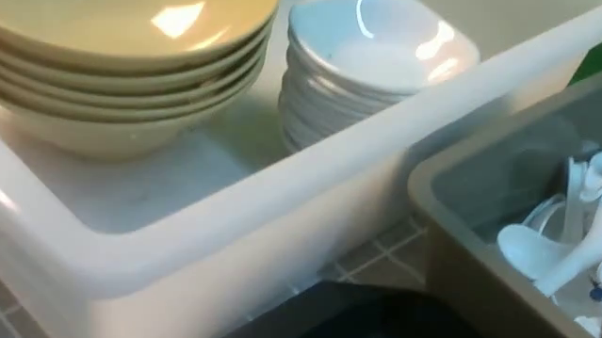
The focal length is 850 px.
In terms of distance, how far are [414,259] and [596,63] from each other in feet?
0.86

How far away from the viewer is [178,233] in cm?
39.3

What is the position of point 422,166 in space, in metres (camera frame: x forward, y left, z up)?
(0.529, -0.076, 0.002)

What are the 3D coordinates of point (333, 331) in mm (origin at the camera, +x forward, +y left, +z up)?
(520, -20, -99)

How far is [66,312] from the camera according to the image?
43.9 centimetres

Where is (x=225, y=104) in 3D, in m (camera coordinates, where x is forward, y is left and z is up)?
(0.570, 0.050, 0.043)

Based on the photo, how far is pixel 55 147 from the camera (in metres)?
0.63

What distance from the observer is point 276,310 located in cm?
51.3

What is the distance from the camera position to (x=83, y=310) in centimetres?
41.4

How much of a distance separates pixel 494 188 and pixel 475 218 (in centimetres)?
2.7

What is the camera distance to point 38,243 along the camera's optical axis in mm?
378

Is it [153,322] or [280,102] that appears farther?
[280,102]

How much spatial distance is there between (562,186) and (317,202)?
26.2 cm

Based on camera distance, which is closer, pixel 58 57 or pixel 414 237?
pixel 58 57

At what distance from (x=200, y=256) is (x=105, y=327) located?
0.210 feet

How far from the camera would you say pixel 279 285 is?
21.36 inches

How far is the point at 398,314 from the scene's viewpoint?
0.55 m

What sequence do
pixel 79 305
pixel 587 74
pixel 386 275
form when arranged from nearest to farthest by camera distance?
pixel 79 305 → pixel 386 275 → pixel 587 74

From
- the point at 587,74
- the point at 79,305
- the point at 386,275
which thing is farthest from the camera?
the point at 587,74

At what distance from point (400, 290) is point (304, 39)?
184 mm

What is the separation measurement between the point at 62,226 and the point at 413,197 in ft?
0.70

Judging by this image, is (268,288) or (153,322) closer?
(153,322)

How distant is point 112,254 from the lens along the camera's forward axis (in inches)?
14.77
